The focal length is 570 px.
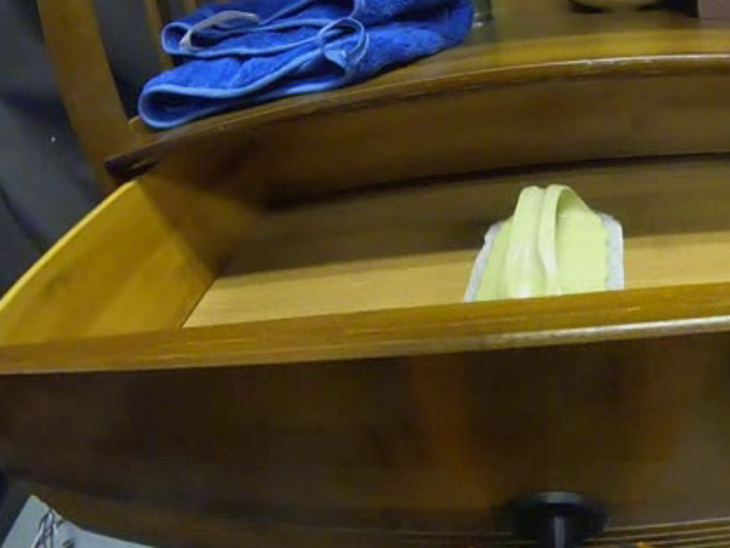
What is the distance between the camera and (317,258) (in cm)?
37.7

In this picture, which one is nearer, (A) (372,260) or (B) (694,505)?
(B) (694,505)

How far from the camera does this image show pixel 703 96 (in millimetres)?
314

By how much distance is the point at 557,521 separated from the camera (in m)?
0.114

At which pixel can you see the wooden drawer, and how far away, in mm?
(583, 397), 99 mm

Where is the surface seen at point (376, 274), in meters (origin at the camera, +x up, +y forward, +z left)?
(0.000, 0.339, -0.006)

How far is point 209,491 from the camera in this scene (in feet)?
0.514

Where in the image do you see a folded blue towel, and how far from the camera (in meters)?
(305, 46), 0.294 meters

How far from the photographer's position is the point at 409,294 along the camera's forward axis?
1.016 feet

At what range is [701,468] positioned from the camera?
10.2 centimetres

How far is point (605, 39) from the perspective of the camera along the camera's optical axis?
275 mm

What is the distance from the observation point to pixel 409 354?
4.13 inches

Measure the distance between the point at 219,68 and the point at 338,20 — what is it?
0.076 metres

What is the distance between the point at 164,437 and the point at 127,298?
0.198 metres

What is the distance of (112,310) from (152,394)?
19.6cm

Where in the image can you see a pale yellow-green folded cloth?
[548, 244]

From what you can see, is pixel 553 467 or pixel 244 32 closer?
pixel 553 467

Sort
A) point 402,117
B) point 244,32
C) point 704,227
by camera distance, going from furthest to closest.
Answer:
point 402,117 → point 244,32 → point 704,227

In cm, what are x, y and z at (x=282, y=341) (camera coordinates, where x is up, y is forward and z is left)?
(-1.6, 11.9, 1.8)

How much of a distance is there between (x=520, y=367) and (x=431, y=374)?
0.68 inches
